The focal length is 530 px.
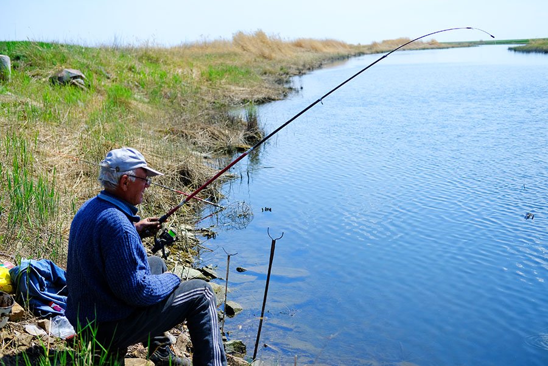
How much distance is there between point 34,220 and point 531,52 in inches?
1621

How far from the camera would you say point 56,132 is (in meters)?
6.71

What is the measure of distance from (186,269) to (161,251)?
36 cm

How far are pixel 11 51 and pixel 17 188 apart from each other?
1100cm

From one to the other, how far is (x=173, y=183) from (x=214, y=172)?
43.0 inches

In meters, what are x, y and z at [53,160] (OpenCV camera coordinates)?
(-2.42, -0.25, 5.84)

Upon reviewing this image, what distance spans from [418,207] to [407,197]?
16.9 inches

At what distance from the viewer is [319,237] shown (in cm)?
633

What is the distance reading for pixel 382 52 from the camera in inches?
2014

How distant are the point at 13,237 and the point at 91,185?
1761 millimetres

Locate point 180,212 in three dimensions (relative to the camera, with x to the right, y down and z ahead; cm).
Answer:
(-117, 37, 664)

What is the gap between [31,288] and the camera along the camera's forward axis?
3.11 m

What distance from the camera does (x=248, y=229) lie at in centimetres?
668

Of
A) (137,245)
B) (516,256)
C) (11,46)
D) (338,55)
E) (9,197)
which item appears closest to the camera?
(137,245)

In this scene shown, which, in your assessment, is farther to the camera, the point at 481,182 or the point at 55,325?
the point at 481,182

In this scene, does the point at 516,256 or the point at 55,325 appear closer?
the point at 55,325

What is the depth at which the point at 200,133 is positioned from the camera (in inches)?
398

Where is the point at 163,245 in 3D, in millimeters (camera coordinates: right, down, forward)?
(-673, 378, 3240)

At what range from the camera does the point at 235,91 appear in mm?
17109

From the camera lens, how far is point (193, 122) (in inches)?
414

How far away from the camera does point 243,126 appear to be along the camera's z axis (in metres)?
11.4

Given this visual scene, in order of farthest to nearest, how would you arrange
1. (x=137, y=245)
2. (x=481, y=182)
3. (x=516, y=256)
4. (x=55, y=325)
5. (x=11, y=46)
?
(x=11, y=46)
(x=481, y=182)
(x=516, y=256)
(x=55, y=325)
(x=137, y=245)

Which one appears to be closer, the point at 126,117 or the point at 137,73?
the point at 126,117
